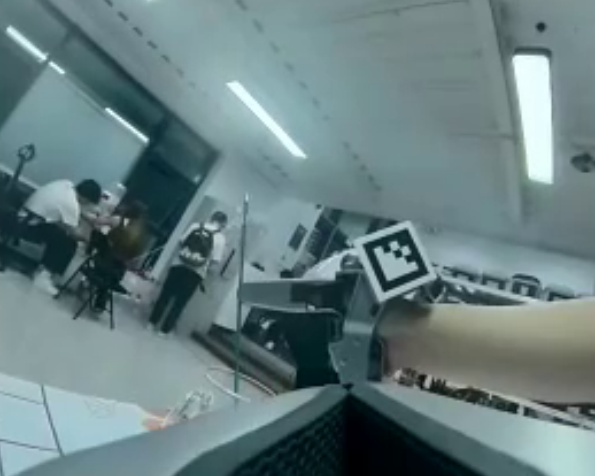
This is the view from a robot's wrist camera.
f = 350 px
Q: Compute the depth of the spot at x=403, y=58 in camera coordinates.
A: 225.1 centimetres or so.
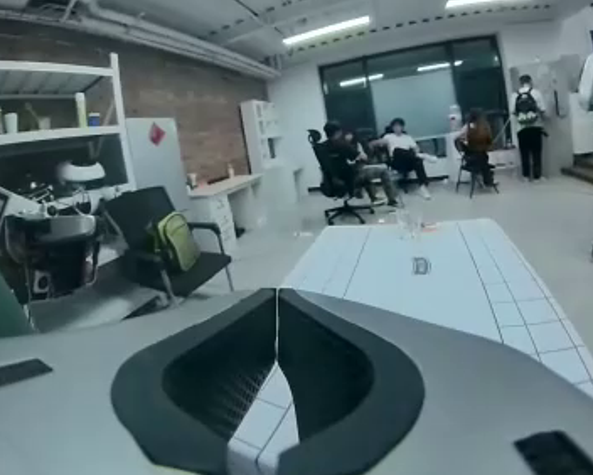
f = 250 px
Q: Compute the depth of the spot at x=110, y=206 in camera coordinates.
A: 136.2 centimetres or so.
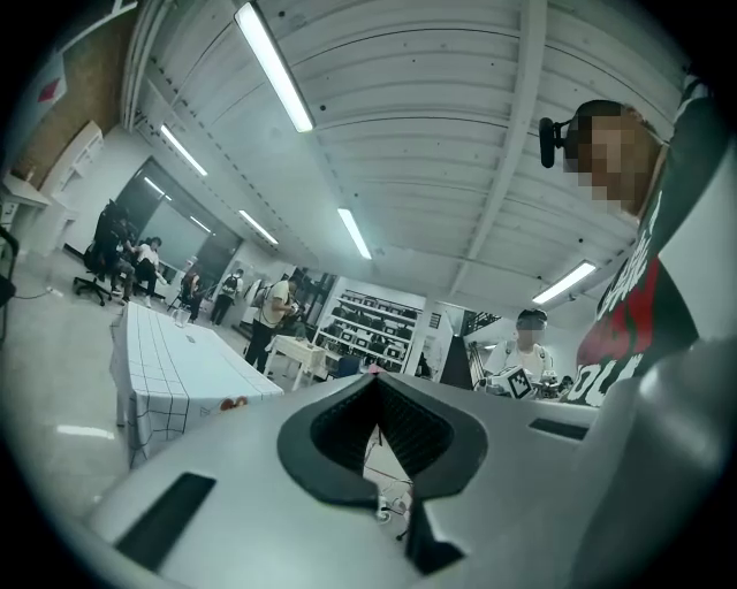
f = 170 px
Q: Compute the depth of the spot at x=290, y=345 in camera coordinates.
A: 222.0 centimetres or so.
